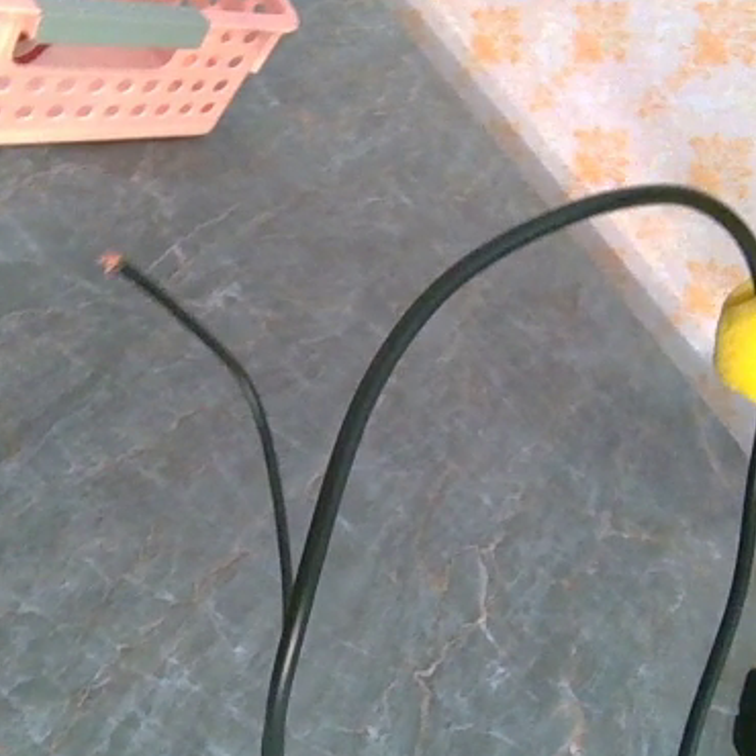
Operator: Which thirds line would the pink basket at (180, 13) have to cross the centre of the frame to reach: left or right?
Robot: right
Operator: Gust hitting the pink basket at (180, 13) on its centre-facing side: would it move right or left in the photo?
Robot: left
